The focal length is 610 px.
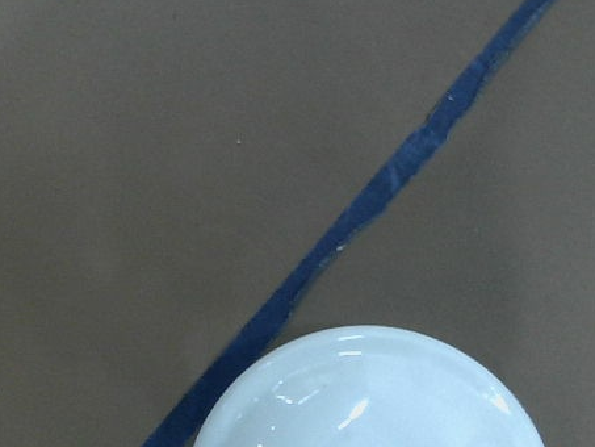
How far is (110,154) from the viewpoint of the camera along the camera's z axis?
19.1cm

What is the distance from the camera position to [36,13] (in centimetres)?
19.5

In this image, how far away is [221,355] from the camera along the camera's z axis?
0.185 m

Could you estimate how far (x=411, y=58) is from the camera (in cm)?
19.0

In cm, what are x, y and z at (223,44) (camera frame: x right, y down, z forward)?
(-2.3, -5.6, 19.2)

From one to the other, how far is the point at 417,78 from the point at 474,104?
2.0 cm

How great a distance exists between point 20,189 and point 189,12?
0.250ft

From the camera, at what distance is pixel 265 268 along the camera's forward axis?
0.186m

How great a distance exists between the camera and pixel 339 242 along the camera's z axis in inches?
7.36

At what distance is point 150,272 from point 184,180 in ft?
0.099

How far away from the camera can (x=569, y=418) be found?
18.0cm

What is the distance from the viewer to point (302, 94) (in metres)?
0.190

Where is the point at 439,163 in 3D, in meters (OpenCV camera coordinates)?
(0.044, -0.018, 0.187)

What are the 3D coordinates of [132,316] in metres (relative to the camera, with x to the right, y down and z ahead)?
(-0.050, 0.028, 0.186)

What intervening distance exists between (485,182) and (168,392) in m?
0.116

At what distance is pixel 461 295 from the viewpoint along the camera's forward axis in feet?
0.603

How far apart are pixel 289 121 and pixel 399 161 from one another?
0.036m

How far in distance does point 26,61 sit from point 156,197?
2.35 inches
